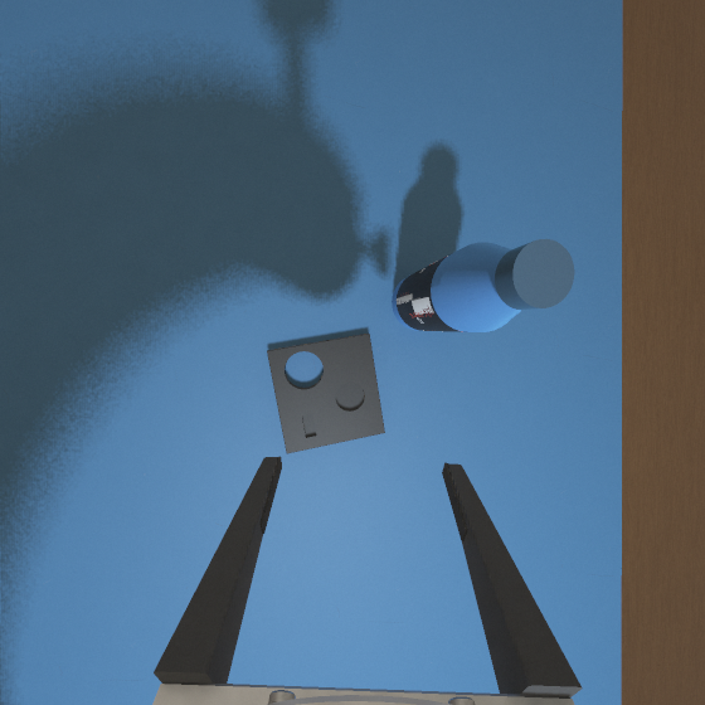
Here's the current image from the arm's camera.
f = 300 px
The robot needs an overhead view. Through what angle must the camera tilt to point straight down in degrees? About 9 deg.
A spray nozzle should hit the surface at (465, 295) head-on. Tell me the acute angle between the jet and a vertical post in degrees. About 66 deg.
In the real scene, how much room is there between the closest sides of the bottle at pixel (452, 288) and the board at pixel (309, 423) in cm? About 3 cm.
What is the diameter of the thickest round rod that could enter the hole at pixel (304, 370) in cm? About 3 cm.
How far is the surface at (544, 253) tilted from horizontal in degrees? About 0 deg.
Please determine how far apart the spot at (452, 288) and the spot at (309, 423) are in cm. About 17 cm.
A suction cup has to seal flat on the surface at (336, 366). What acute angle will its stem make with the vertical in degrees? About 0 deg.
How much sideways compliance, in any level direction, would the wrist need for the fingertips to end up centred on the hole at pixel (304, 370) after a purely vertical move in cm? About 3 cm.
